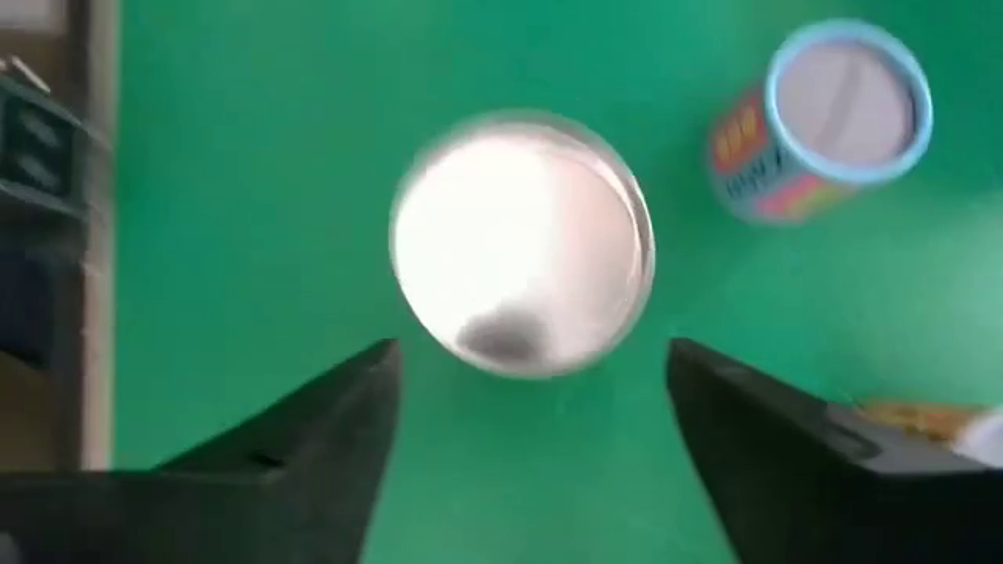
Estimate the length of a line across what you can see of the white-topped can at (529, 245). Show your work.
Real size ~ 7.1 cm
Edge pixels: (391, 245), (652, 245)
Apparent size = 652 - 391 = 261 px
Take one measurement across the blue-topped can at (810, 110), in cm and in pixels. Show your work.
Real size ~ 6.1 cm
Edge pixels: (781, 47), (848, 194)
Apparent size = sqrt((848 - 781)**2 + (194 - 47)**2) = 162 px
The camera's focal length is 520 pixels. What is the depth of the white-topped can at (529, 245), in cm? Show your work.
Distance = focal length * real size / apparent size = 520 * 7.1 / 261 = 14.1 cm
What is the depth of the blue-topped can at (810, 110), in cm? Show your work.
Distance = focal length * real size / apparent size = 520 * 6.1 / 162 = 19.6 cm
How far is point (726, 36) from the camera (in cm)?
25.9
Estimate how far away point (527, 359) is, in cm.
13.8
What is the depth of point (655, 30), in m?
0.257
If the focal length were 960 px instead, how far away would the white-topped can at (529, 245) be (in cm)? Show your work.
Distance = focal length * real size / apparent size = 960 * 7.1 / 261 = 26.1 cm
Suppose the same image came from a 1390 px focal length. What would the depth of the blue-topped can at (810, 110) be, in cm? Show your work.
Distance = focal length * real size / apparent size = 1390 * 6.1 / 162 = 52.3 cm
